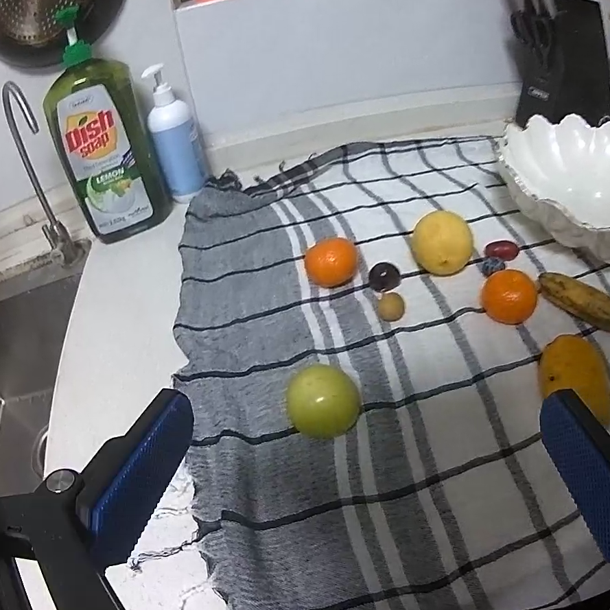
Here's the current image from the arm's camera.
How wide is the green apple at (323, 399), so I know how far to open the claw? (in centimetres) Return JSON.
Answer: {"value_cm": 4.7}
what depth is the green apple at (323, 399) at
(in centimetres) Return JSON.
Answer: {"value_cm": 25.2}
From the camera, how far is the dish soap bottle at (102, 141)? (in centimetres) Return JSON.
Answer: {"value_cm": 39.3}
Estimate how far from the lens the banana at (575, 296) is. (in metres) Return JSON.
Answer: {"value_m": 0.320}
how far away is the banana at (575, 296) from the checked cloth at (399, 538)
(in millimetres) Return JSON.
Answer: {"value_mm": 232}
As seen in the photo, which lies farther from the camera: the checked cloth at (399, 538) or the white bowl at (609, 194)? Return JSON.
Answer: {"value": "white bowl"}
